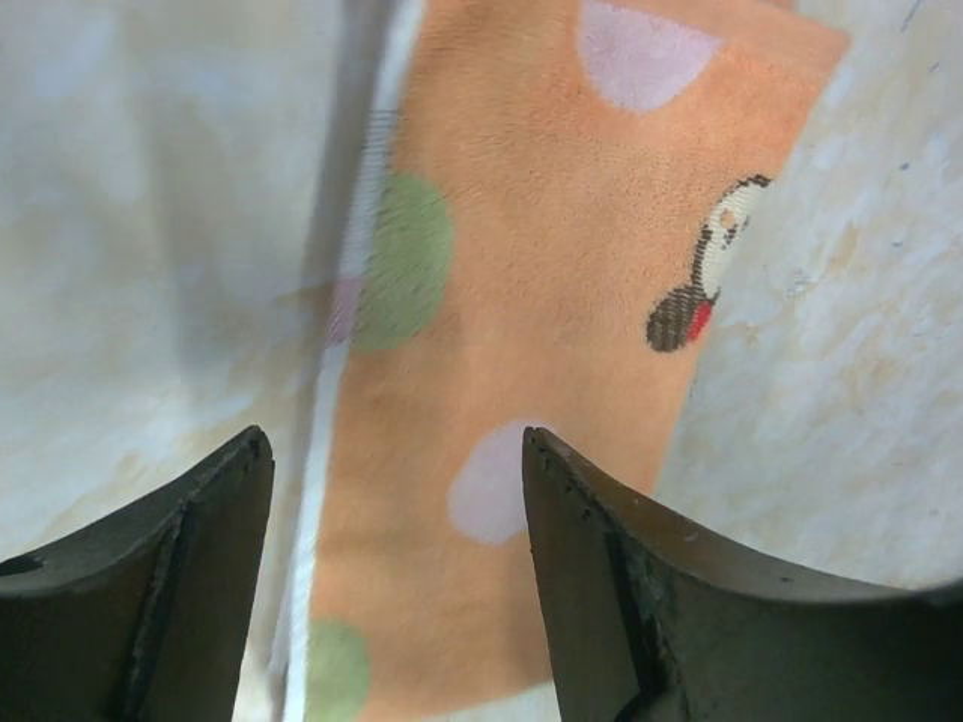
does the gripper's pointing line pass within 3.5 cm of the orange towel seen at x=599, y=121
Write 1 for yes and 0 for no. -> 0
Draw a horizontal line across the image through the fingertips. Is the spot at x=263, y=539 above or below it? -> below
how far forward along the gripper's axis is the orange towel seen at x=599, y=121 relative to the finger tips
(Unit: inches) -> 2.9
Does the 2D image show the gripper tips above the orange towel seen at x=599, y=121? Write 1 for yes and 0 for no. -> 0
